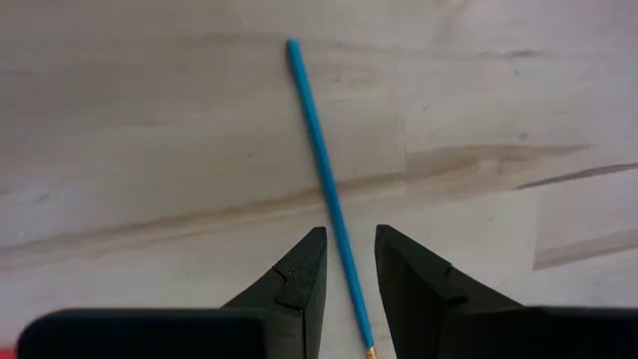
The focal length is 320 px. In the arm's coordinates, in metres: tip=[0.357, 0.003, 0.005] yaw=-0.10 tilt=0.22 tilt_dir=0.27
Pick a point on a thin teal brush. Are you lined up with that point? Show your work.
Thin teal brush: at (319, 150)
Where the gripper would land: (338, 218)
Gap right in the picture ≈ -0.007 m
Gap up in the picture ≈ 0.027 m
Picture right, in the arm's axes = (cos(yaw), sin(yaw)) = (cos(-0.10), sin(-0.10)) = (0.995, -0.100)
Picture up, in the arm's axes = (-sin(yaw), cos(yaw)) = (0.100, 0.995)
Move = gap right × picture right + gap up × picture up = -0.007 × (0.995, -0.100) + 0.027 × (0.100, 0.995) = (-0.004, 0.028) m
Goal = tip + move = (0.357, 0.003) + (-0.004, 0.028) = (0.353, 0.031) m
Length of the move = √((-0.004)² + 0.028²) = 0.028 m
Lined up (within 0.02 m)? 0.028 ≥ 0.02, so no
